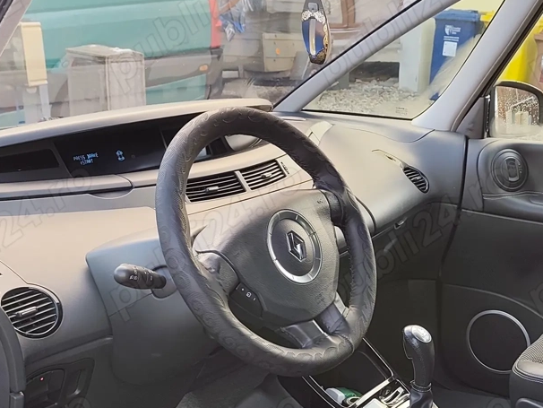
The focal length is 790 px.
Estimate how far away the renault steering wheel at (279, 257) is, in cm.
110.4
